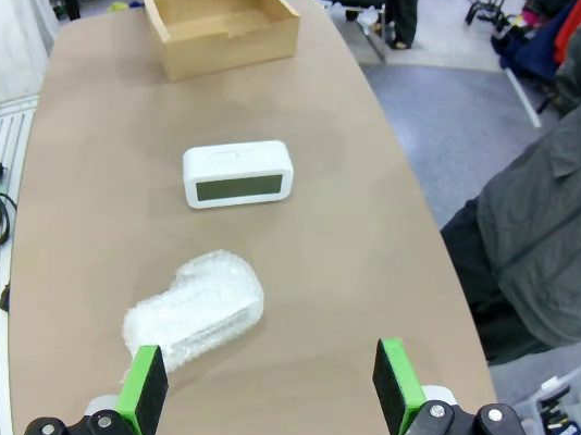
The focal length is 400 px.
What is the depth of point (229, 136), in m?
0.586
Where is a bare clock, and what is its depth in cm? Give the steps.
Location: (238, 175)
Edge pixels: (183, 179), (293, 169)
Size in the image = √((293 - 183)² + (179 - 169)²) = 110 px
Real size ≈ 13.5 cm
Depth = focal length × real size / size in the image = 400 × 13.5 / 110 = 49.1 cm
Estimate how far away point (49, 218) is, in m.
0.500
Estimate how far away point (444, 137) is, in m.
1.872
